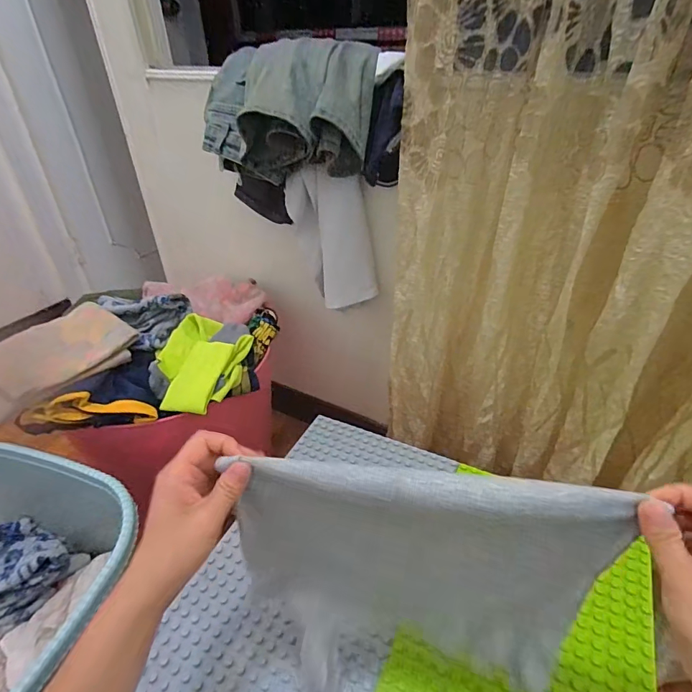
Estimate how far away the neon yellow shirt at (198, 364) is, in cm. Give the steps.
Endpoints: (197, 314), (197, 415)
Physical size ≈ 17.6 cm
Size in pixels = 415 - 314 = 101 px
Focal length ≈ 440 px
Distance from the camera = focal length · physical size / size in pixels = 440 · 17.6 / 101 = 76.7 cm
